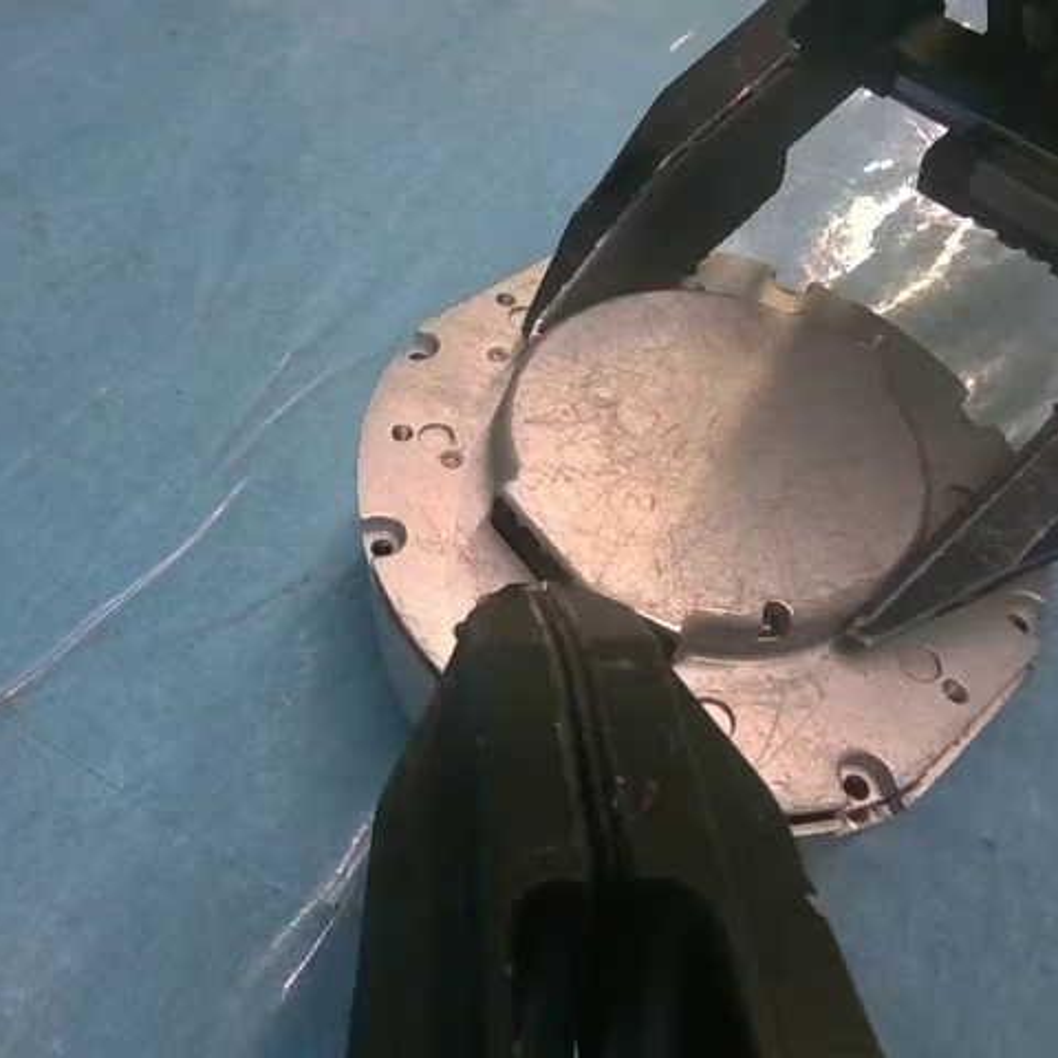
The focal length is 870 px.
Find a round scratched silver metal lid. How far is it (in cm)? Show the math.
Pixel: (728, 450)
Opposite edges: (364, 424), (1036, 622)
Span in pixels = sqrt((1036 - 364)^2 + (622 - 424)^2) = 701 px
Real span ≈ 9.4 cm
Distance = focal length * real span / span in pixels = 870 * 9.4 / 701 = 11.7 cm
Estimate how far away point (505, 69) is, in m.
0.256
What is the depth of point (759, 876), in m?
0.060
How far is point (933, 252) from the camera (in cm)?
21.3
